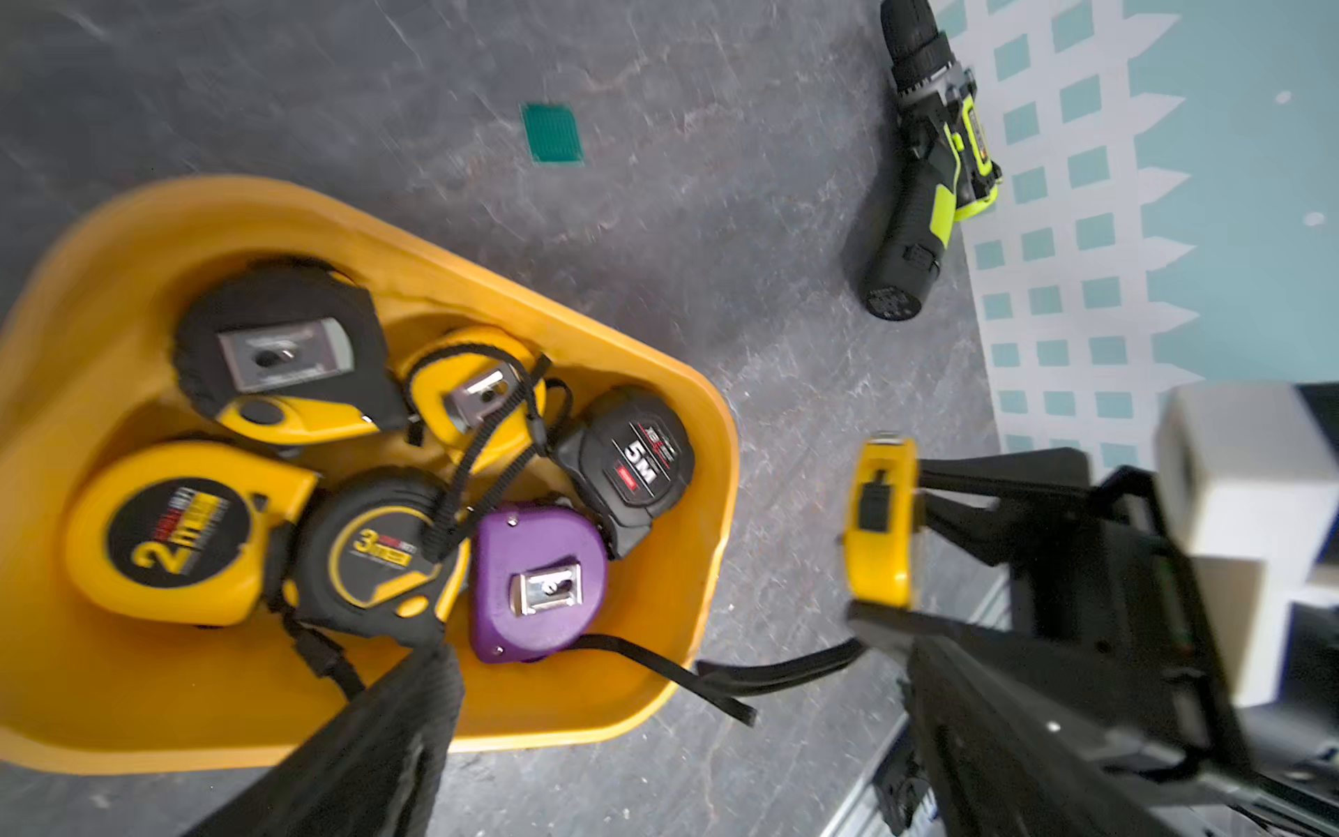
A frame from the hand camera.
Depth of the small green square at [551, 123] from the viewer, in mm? 257 millimeters
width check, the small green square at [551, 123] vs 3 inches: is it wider nope
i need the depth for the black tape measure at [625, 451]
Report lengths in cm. 24.0 centimeters
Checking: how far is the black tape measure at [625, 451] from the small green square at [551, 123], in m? 0.173 meters
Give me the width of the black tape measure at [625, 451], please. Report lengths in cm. 6.7 centimeters
